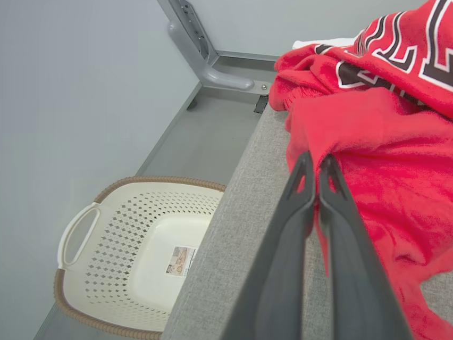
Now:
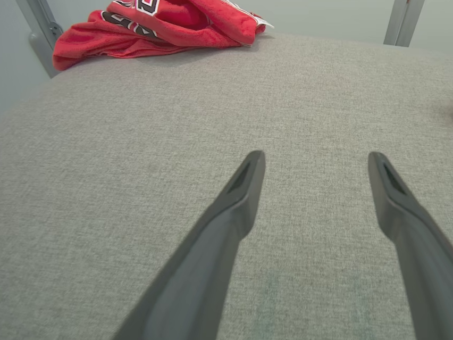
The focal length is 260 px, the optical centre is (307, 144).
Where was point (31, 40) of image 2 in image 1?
[170, 32]
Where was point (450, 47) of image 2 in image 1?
out of view
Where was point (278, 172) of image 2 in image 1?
out of view
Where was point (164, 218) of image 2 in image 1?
out of view
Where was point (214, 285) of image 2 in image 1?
on the gripper
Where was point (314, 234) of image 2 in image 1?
out of view
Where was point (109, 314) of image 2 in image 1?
out of view
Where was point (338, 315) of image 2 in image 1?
out of view
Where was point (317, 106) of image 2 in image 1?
out of view
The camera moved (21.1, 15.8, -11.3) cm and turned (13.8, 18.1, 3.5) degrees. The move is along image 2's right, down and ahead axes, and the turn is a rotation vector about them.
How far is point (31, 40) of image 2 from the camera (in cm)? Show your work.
In image 1: (170, 32)
Lens distortion: too large to triangulate
Depth ≈ 63.0 cm
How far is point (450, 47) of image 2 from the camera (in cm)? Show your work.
In image 1: out of view, so can't triangulate
Depth ≈ 71.9 cm
